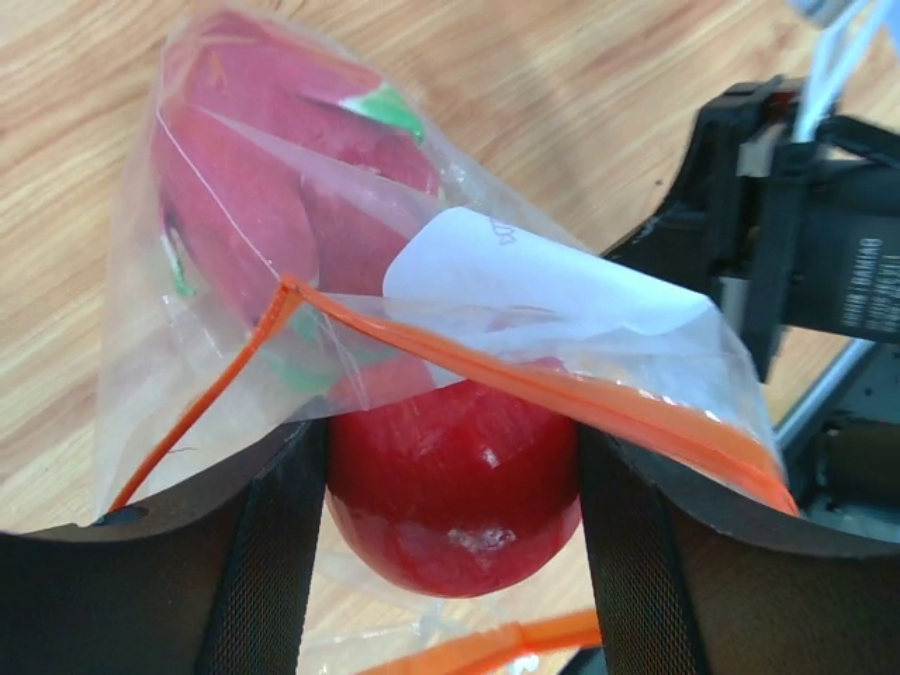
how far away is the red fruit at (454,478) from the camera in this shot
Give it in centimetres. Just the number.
11.8
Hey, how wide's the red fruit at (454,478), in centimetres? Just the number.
6.0
